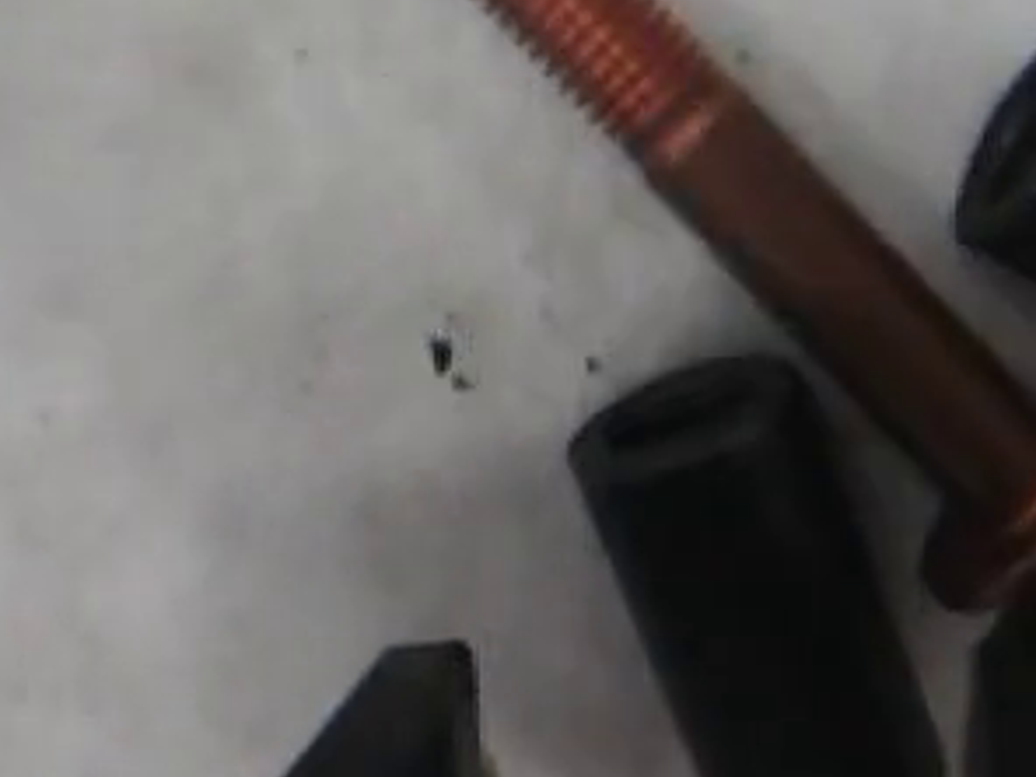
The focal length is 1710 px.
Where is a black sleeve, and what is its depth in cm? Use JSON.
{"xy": [750, 600], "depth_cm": 10.7}
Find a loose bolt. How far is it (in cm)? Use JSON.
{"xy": [736, 211], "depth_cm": 10.6}
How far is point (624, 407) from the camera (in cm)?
11.3
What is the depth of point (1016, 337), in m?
0.12
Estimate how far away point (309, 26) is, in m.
0.11
